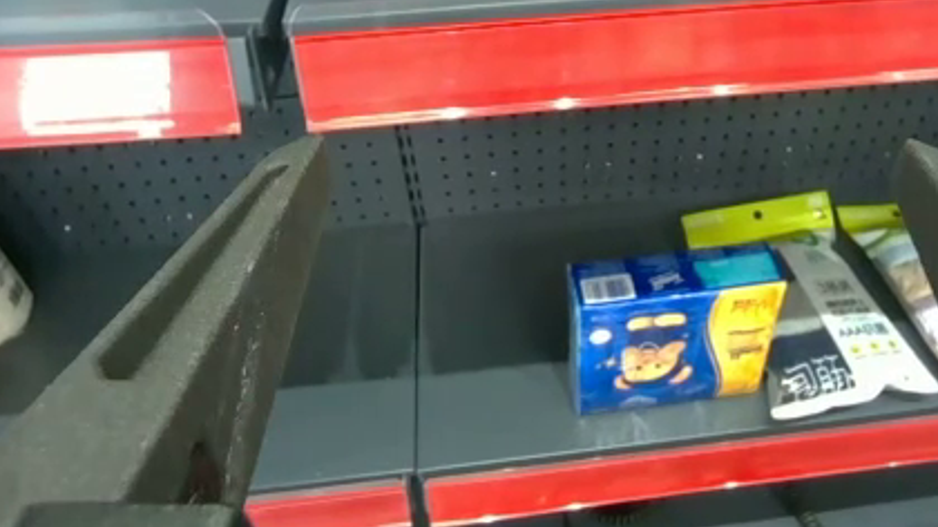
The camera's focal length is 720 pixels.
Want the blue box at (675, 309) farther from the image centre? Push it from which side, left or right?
left
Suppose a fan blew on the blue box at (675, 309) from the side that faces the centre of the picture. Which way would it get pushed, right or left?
right
